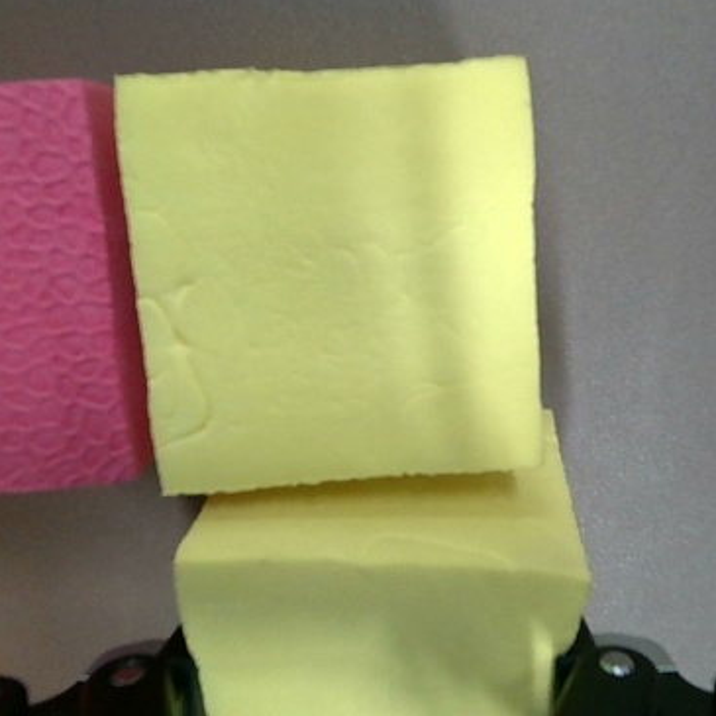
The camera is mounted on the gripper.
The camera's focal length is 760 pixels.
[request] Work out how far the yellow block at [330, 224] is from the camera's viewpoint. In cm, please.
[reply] 11.1 cm
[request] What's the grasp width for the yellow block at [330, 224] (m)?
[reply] 0.059 m
